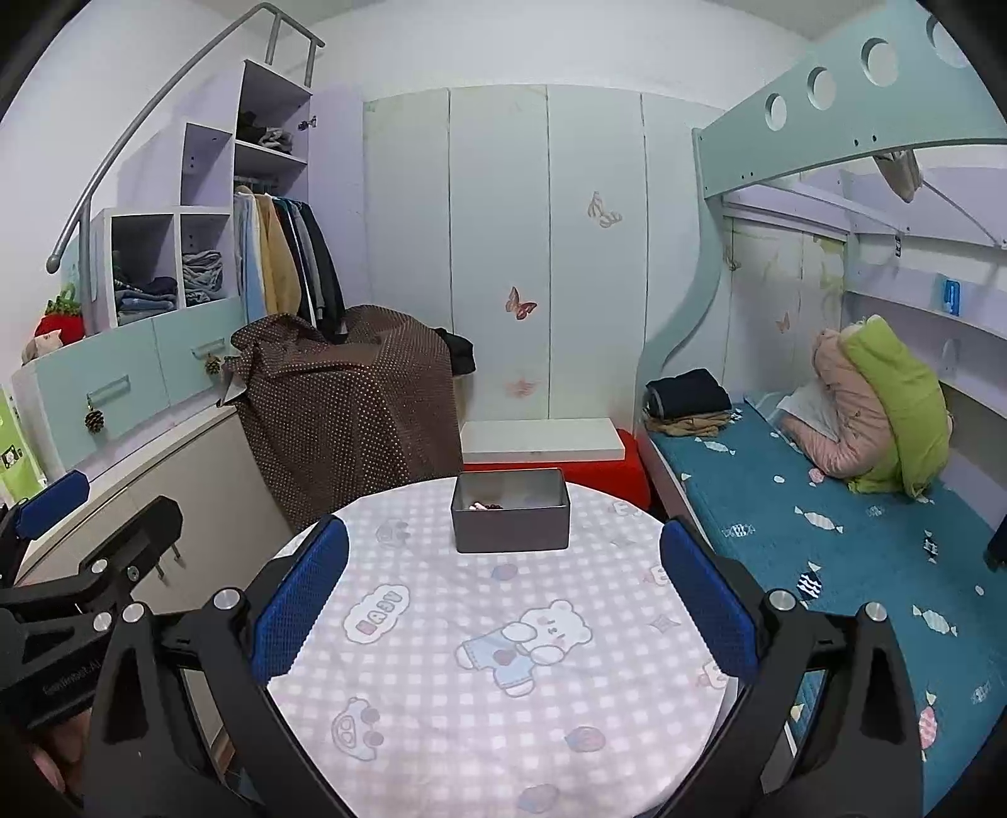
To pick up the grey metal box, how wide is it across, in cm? 14.0
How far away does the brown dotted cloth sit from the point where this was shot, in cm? 88.4
